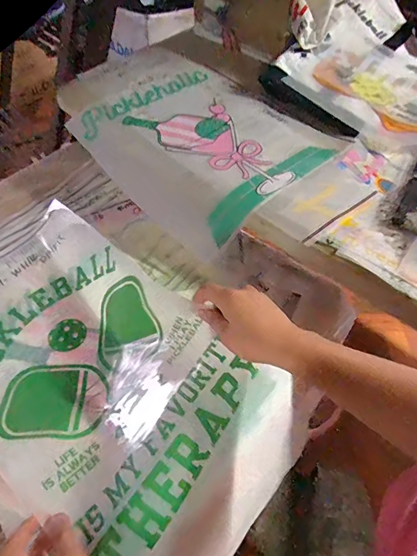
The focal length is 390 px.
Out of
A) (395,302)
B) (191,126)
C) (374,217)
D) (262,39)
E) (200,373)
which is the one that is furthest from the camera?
(262,39)

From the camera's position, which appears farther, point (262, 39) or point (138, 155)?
point (262, 39)

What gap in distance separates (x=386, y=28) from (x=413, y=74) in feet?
0.476

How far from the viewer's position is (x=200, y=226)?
586 millimetres

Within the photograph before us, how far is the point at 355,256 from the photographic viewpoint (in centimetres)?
49.5

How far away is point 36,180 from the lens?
724mm

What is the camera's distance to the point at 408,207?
546 mm

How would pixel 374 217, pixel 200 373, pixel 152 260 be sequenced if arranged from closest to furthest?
pixel 200 373, pixel 374 217, pixel 152 260

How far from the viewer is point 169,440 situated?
0.404m

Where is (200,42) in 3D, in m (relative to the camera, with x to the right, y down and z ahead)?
(-0.020, -0.556, 0.912)

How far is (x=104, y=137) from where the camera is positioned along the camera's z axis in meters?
0.665

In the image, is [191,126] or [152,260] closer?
[152,260]

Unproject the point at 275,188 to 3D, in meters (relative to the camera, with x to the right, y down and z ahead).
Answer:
(0.101, -0.135, 0.581)

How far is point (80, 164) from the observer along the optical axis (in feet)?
2.409

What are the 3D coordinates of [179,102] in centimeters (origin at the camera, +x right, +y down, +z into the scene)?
(-5.5, -33.2, 73.1)

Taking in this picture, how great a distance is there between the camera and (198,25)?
90.1 cm

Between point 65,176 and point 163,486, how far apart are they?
569 mm

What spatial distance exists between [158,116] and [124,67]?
0.591ft

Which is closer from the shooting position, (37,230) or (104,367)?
(104,367)

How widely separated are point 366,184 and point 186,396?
419mm

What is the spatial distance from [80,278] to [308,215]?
0.353 meters

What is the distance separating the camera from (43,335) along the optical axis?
54.0 cm

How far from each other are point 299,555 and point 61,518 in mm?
814
